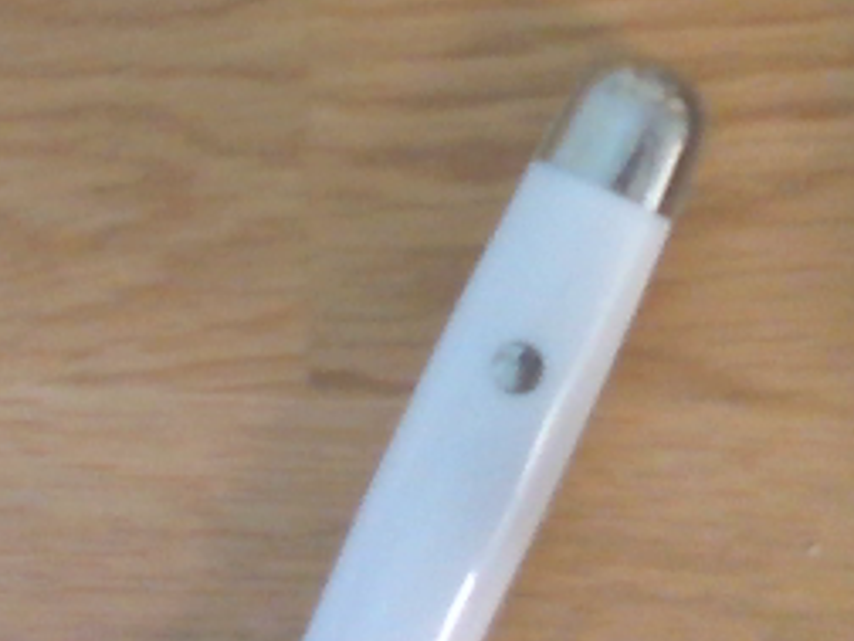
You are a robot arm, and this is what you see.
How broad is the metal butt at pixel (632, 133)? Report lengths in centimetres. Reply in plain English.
The metal butt at pixel (632, 133) is approximately 1.2 centimetres in width.

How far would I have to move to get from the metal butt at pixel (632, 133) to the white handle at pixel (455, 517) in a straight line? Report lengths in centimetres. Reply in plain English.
Going straight from the metal butt at pixel (632, 133) to the white handle at pixel (455, 517) covers 3.9 centimetres.

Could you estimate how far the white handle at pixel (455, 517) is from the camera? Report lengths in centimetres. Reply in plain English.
From the lens, the white handle at pixel (455, 517) is about 19.1 centimetres away.

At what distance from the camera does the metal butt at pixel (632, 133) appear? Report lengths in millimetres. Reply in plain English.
From where the picture was taken, the metal butt at pixel (632, 133) is about 193 millimetres away.

